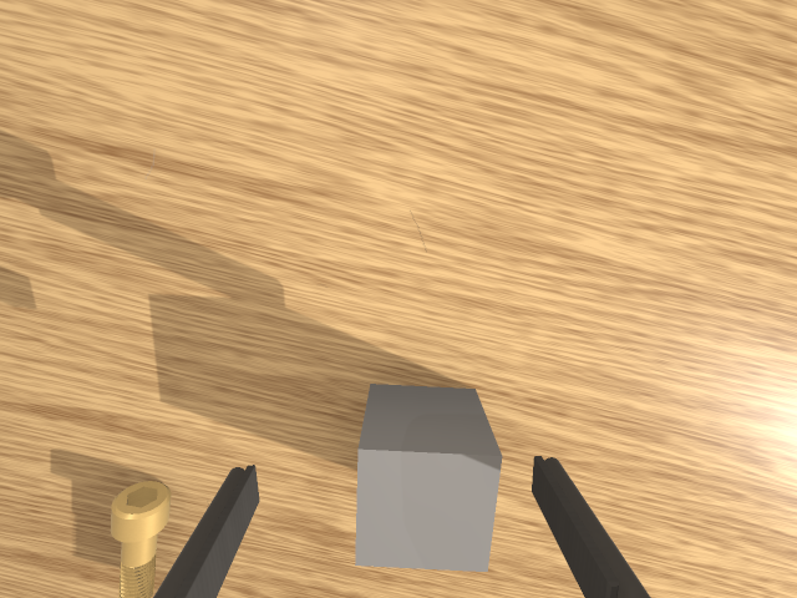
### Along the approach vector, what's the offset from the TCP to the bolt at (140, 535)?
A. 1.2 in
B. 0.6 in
A

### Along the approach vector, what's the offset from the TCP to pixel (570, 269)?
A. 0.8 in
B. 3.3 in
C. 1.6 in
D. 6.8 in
C

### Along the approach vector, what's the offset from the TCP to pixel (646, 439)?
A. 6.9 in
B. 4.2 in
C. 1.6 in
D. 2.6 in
C

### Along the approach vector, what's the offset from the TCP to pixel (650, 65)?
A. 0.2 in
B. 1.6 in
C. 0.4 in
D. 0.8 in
B

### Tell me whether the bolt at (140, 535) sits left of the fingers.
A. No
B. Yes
B

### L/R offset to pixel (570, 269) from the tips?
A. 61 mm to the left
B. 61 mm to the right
B

